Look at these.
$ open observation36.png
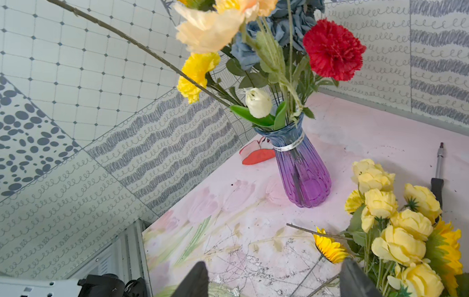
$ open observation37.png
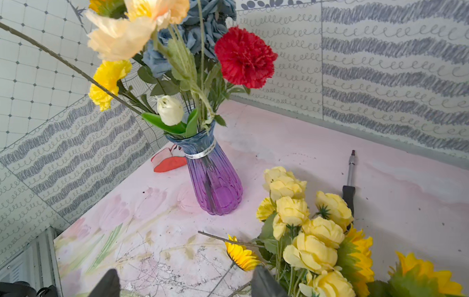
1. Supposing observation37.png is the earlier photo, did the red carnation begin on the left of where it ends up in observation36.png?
yes
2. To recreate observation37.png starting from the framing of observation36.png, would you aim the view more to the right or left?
right
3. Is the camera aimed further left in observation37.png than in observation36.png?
no
